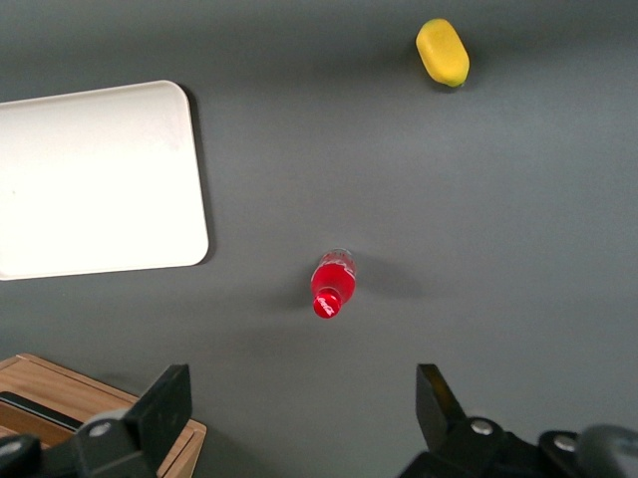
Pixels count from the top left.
The red bottle at x=333, y=285 — depth? Roughly 16.3 in from the viewpoint.
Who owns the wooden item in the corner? I can't tell from the photo.
In three-dimensional space, how far apart are the point at x=90, y=397 and the red bottle at x=333, y=285? I'd say 18.3 in.
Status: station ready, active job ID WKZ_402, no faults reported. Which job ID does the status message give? WKZ_402
Estimate the camera's range to pixel x=108, y=273. Pixel x=108, y=273 sits about 23.7 in away.
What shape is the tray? A rectangle with rounded corners
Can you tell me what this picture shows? A grey surface seen from above with a white tray, a small red bottle, a yellow lemon-like object and part of a wooden box, with black gripper parts at the bottom edge.
